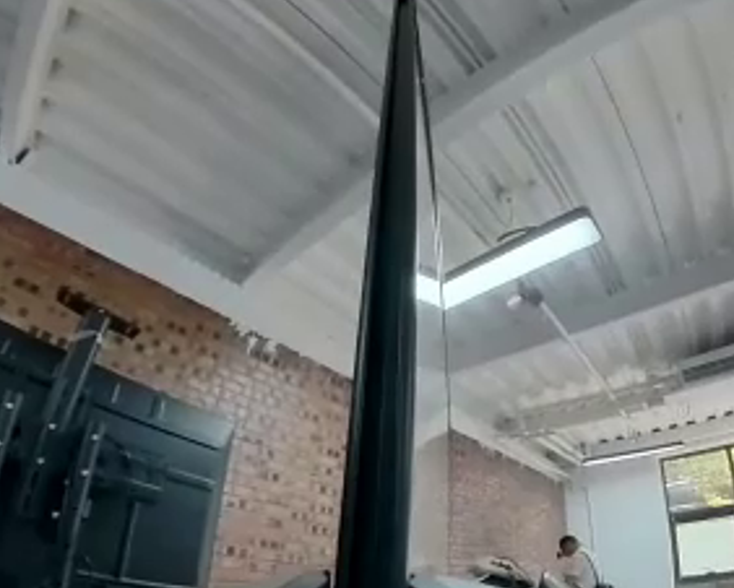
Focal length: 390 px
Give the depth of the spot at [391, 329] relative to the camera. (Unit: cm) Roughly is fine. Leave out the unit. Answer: 12
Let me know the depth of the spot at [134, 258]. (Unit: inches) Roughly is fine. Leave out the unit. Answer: 68
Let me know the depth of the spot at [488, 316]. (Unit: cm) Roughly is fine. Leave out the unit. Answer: 244
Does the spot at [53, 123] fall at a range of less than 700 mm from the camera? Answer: nope
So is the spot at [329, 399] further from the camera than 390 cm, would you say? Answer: nope
